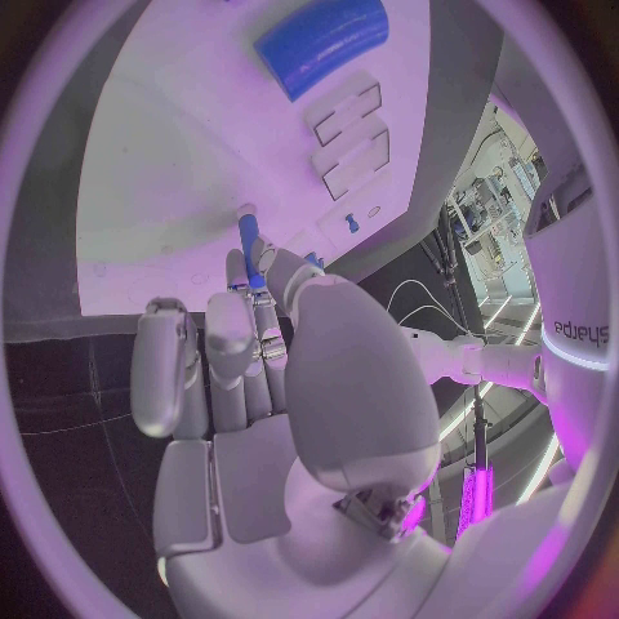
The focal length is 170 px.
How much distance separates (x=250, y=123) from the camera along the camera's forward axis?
84 millimetres

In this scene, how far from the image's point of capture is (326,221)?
0.724 ft

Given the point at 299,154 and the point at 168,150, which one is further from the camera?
the point at 299,154

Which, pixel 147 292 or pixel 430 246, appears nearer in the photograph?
pixel 147 292

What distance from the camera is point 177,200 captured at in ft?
0.330

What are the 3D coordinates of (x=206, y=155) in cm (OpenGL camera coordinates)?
(-6.3, 8.1, -8.8)

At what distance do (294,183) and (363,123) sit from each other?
74 mm

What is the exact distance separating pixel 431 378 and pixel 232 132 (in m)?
0.491

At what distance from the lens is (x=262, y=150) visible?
105mm

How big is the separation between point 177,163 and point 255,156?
0.182ft

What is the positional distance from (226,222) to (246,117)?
0.082 metres

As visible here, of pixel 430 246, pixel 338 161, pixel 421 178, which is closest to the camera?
pixel 338 161

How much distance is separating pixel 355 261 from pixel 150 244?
1.423 ft

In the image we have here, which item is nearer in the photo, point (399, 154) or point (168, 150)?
point (168, 150)

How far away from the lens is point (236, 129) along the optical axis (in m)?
0.083

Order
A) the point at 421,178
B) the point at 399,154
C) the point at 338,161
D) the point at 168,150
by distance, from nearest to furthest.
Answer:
1. the point at 168,150
2. the point at 338,161
3. the point at 399,154
4. the point at 421,178

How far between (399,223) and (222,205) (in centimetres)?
37.1

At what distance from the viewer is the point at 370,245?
0.396m

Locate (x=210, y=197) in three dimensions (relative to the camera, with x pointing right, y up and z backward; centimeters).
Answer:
(-7.3, 7.0, -11.7)

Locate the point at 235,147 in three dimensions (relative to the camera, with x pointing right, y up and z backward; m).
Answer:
(-0.046, 0.087, -0.094)

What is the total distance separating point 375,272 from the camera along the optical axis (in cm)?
73.1

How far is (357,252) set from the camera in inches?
15.36

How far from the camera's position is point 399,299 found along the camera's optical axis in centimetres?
70.5
